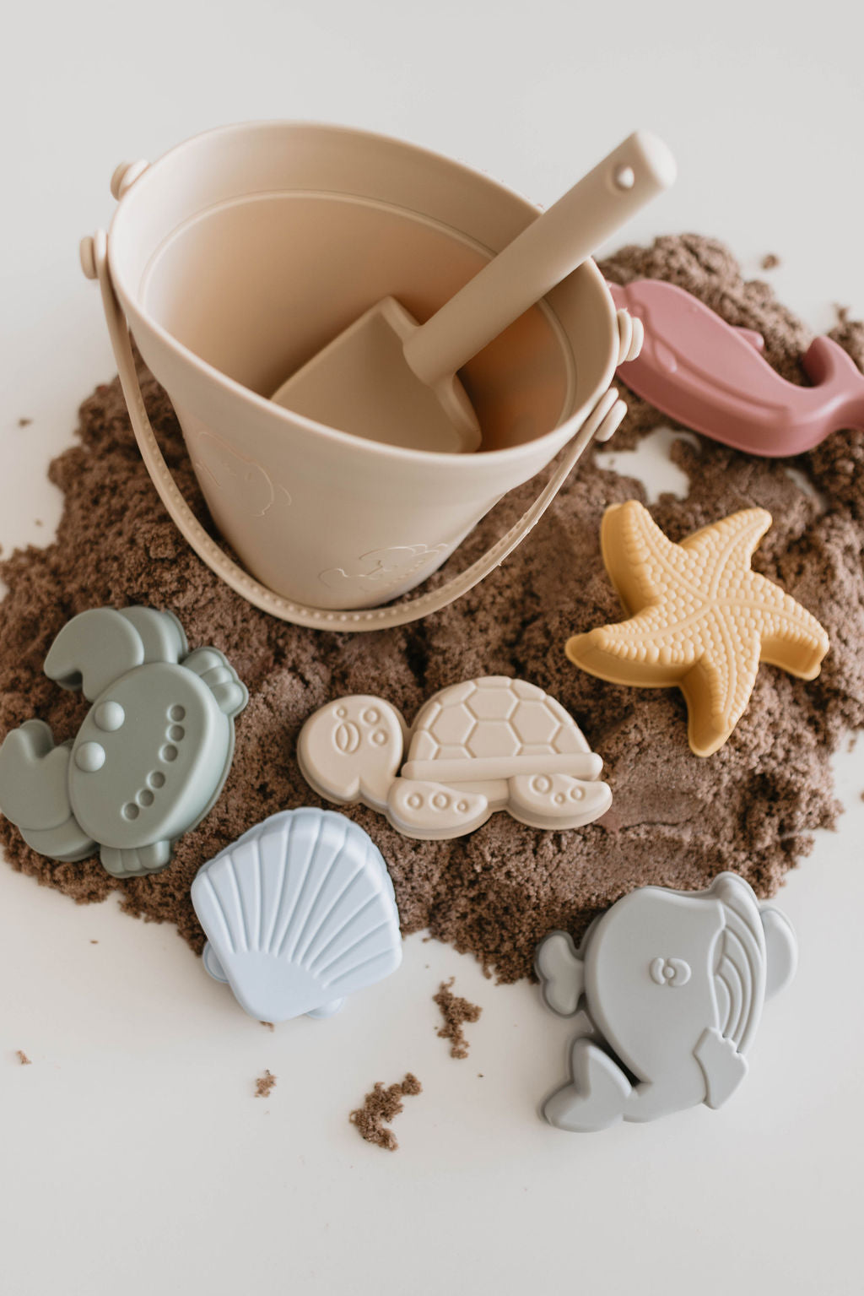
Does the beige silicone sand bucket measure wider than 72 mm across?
yes
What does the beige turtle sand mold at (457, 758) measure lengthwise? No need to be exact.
108 mm
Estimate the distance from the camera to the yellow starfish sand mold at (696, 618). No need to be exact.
519 mm
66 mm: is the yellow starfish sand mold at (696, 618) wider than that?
yes
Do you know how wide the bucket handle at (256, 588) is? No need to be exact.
174 mm
